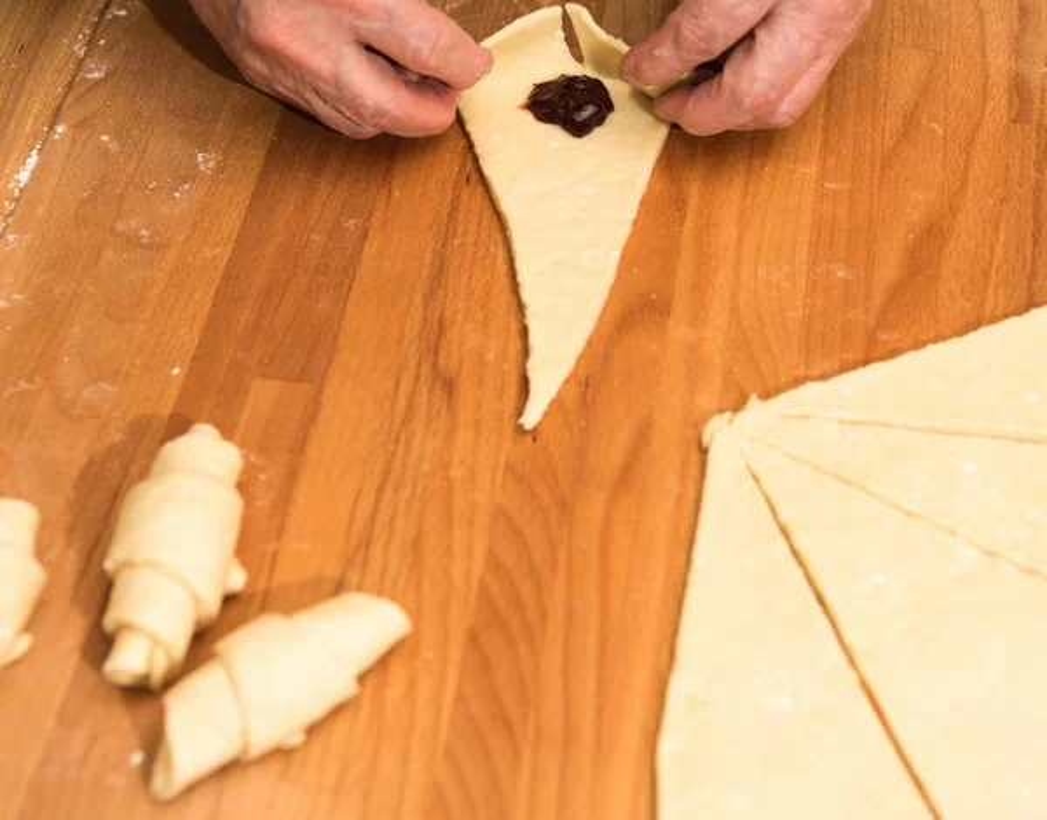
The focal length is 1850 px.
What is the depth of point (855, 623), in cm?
69.5
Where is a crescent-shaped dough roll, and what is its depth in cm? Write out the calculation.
Position in the image: (171, 557)
Opposite edges: (133, 683), (213, 428)
Size in the image = sqrt((213 - 133)^2 + (683 - 428)^2) = 267 px
Physical size: about 9.7 cm
Depth = focal length * physical size / size in the image = 1850 * 9.7 / 267 = 67.2 cm
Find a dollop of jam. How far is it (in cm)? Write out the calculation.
Position in the image: (571, 103)
Opposite edges: (527, 100), (613, 107)
Size in the image = sqrt((613 - 527)^2 + (107 - 100)^2) = 86 px
Physical size: about 3.8 cm
Depth = focal length * physical size / size in the image = 1850 * 3.8 / 86 = 81.7 cm
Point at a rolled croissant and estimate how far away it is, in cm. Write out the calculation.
Position in the image: (271, 686)
Opposite edges: (150, 780), (395, 604)
Size in the image = sqrt((395 - 150)^2 + (780 - 604)^2) = 302 px
Physical size: about 10.7 cm
Depth = focal length * physical size / size in the image = 1850 * 10.7 / 302 = 65.5 cm
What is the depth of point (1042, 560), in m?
0.709
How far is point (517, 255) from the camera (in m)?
0.780
